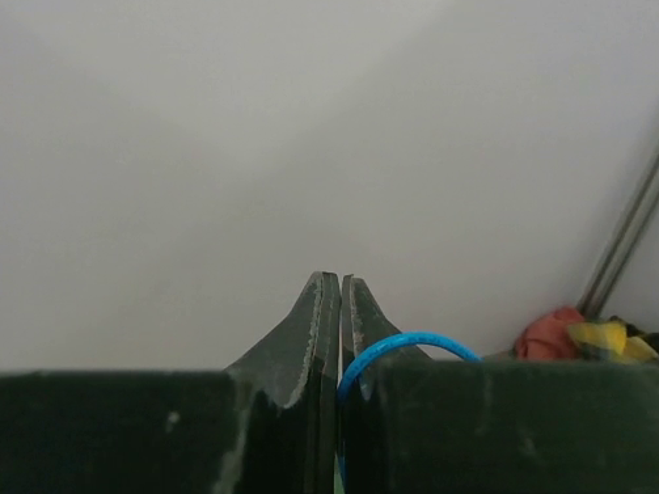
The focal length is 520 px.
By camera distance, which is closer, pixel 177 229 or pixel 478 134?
pixel 177 229

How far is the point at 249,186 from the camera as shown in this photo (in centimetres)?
51.1

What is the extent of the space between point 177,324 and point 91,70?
293mm

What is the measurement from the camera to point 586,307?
2.759ft

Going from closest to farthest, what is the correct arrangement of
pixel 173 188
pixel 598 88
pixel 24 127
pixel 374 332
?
1. pixel 374 332
2. pixel 24 127
3. pixel 173 188
4. pixel 598 88

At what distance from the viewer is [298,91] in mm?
467

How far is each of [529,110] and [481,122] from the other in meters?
0.064

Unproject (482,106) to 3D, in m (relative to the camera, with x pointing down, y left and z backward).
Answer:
(-0.152, -0.166, -0.545)

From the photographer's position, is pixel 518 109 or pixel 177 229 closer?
pixel 177 229

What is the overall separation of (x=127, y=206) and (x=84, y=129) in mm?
83

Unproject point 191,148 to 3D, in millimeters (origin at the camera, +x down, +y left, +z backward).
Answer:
(-89, 124, -467)

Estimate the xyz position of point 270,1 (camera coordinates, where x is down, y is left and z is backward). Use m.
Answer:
(-0.201, 0.048, -0.414)

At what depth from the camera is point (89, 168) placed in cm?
44.7

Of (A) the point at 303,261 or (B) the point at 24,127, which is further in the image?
(A) the point at 303,261

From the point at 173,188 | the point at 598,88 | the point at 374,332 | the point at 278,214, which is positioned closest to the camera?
the point at 374,332

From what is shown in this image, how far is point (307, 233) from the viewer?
57.1 cm

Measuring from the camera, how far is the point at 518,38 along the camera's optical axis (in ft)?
1.671

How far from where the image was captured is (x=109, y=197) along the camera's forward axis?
469 millimetres

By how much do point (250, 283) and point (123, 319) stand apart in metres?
0.138

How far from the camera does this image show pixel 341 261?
614 mm

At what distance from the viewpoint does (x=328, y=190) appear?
0.544 m

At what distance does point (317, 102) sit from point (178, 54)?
0.131 meters

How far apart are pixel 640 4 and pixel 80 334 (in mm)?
697
